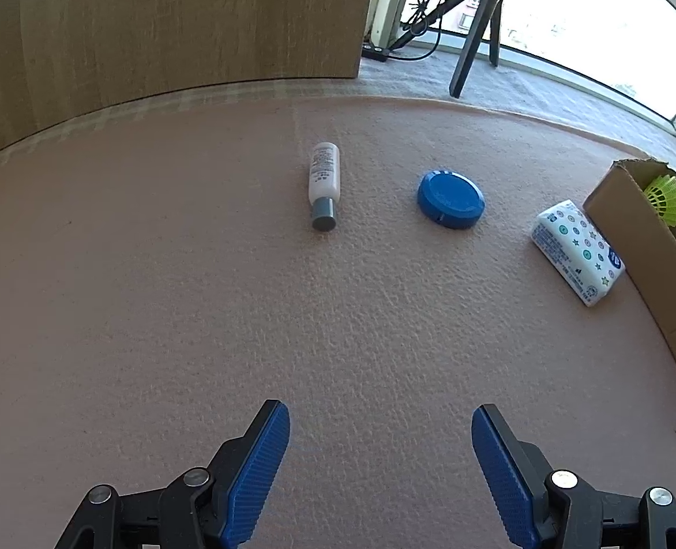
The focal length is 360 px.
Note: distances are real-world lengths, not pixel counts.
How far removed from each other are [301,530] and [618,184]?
0.35 meters

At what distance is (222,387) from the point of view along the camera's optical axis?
0.550ft

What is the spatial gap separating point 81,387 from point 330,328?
0.496ft

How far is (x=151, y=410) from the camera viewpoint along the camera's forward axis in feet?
0.51

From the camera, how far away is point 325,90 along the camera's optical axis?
0.33m

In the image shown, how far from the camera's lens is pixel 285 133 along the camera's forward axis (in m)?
0.28

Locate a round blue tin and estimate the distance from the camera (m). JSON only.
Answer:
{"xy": [450, 199], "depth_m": 0.238}

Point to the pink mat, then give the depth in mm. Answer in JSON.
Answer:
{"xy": [149, 294], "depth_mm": 191}

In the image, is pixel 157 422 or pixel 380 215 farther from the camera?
pixel 380 215

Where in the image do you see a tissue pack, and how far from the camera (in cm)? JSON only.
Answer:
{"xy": [578, 251], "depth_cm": 21.1}

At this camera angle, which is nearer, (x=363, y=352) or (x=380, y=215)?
(x=363, y=352)

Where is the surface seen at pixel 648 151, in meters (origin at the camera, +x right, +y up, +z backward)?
(0.560, 0.254, -0.443)

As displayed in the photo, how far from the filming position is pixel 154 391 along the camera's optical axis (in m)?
0.16

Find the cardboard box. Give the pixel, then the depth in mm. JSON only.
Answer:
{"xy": [650, 266], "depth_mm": 218}

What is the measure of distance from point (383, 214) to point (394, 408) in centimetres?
13.1

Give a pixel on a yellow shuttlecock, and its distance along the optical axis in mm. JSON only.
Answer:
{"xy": [666, 198], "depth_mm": 258}

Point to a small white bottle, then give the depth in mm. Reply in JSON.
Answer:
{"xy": [323, 186], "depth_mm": 224}

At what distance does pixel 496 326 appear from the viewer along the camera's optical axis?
202mm

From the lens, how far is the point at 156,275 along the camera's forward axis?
0.20 meters

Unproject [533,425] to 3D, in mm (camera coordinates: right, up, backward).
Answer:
(111, -86, -168)

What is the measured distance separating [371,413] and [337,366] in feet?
0.10

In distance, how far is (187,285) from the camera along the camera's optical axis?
0.20m

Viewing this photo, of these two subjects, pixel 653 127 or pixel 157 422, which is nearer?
pixel 157 422
